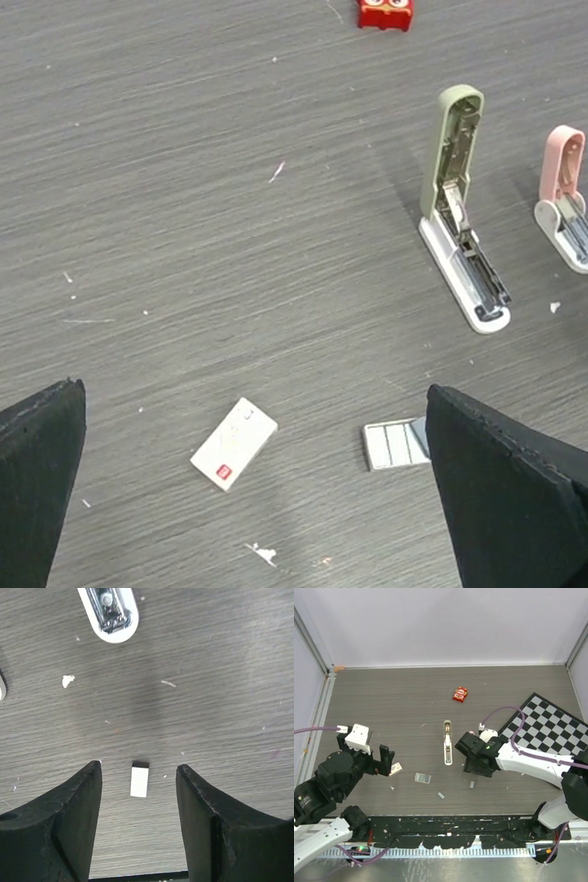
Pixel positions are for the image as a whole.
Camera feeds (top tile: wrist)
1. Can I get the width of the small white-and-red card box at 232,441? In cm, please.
About 3.1 cm
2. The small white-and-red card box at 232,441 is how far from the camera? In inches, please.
About 14.8 in
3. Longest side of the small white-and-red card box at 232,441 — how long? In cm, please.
About 5.4 cm
